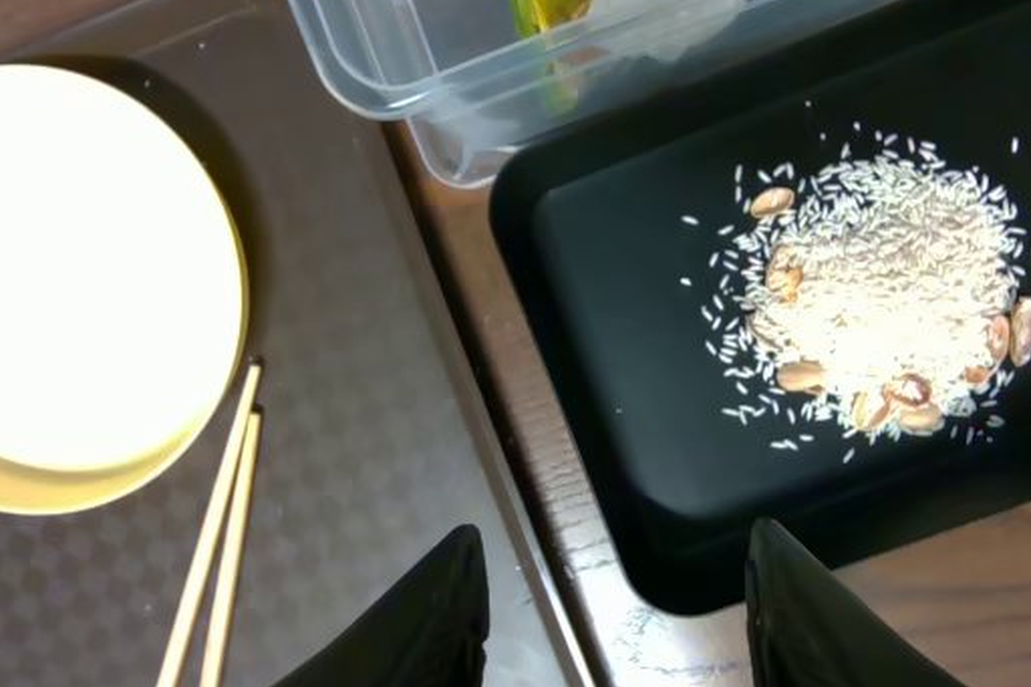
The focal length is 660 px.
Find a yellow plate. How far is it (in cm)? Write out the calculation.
Pixel: (107, 275)
Edges: (106, 85), (106, 500)
Size in the image = 500 - 85 = 415 px
Actual size ~ 17.4 cm
Distance from the camera = focal length * actual size / size in the image = 660 * 17.4 / 415 = 27.7 cm
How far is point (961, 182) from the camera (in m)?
0.269
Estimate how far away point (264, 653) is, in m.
0.295
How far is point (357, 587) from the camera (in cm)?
29.1
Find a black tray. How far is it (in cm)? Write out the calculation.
Pixel: (979, 67)
Edges: (832, 31), (999, 509)
Size in the image = sqrt((999 - 832)**2 + (509 - 31)**2) = 506 px
Actual size ~ 19.6 cm
Distance from the camera = focal length * actual size / size in the image = 660 * 19.6 / 506 = 25.6 cm
